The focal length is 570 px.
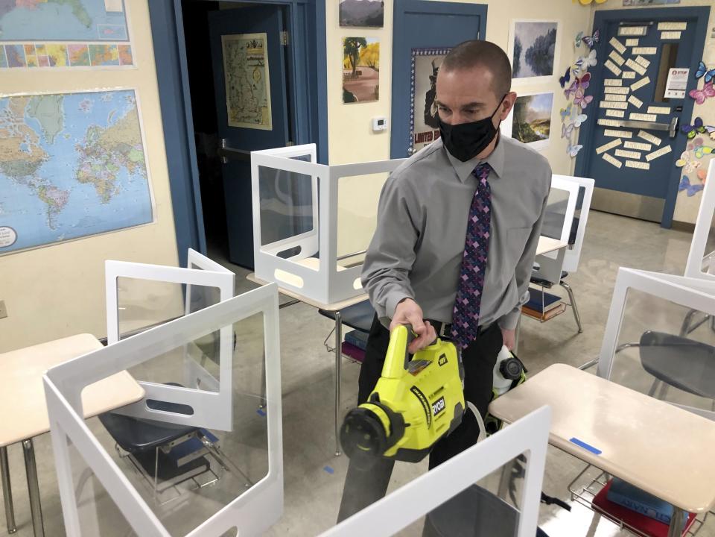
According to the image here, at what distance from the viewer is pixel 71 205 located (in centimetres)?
296

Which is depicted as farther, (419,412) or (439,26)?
(439,26)

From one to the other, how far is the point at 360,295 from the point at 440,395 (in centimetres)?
131

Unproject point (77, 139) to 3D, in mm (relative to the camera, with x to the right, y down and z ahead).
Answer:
(-1436, -662, 2895)

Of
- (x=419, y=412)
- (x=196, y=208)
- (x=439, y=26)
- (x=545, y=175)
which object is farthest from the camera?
(x=439, y=26)

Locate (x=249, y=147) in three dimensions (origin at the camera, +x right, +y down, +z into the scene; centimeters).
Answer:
(-81, -90, 423)

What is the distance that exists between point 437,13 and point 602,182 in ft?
9.71

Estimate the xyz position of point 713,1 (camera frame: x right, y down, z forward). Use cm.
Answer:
(309, -231, 491)

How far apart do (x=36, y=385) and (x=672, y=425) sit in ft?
5.87

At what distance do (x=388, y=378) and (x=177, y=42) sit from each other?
276cm

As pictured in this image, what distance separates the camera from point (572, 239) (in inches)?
129

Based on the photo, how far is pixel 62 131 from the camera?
2840mm

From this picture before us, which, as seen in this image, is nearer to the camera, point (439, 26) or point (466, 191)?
point (466, 191)

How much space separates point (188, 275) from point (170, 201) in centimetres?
173

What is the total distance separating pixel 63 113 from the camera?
282 cm

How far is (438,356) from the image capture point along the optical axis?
3.81 feet

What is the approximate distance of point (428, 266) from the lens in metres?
1.50

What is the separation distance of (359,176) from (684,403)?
148 centimetres

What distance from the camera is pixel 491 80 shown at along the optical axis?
52.8 inches

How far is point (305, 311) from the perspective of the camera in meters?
3.81

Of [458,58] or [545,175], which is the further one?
[545,175]

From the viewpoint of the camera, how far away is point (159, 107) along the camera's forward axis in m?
3.17

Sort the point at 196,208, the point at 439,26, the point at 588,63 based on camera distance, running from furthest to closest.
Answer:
the point at 588,63 > the point at 439,26 > the point at 196,208
